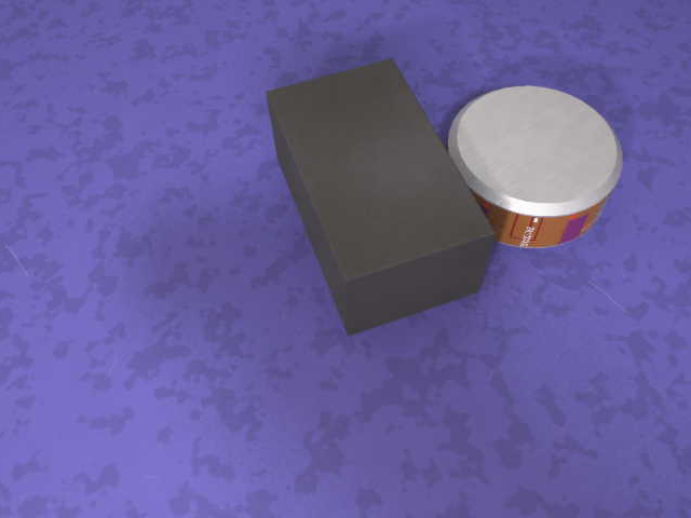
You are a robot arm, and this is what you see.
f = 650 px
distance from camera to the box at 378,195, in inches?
11.0 inches
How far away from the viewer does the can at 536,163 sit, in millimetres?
307 millimetres
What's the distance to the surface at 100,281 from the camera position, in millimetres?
320 millimetres
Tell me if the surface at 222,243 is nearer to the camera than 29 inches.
yes
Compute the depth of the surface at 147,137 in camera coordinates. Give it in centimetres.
37.0 centimetres
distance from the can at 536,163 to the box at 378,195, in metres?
0.084 metres
